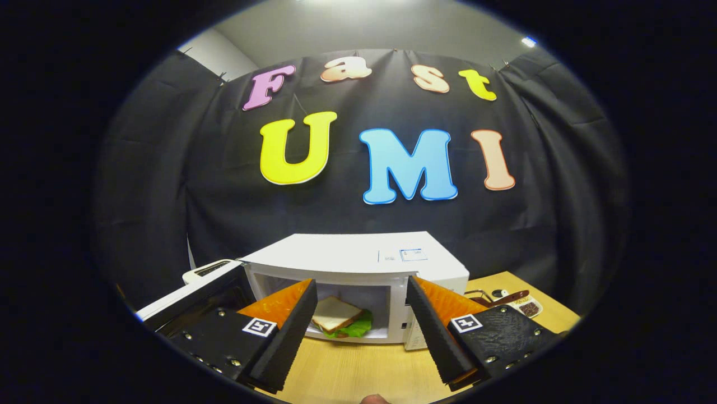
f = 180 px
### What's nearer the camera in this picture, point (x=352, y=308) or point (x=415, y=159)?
point (x=352, y=308)

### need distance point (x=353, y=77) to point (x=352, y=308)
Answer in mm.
959 millimeters

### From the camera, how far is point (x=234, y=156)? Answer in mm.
616 millimeters

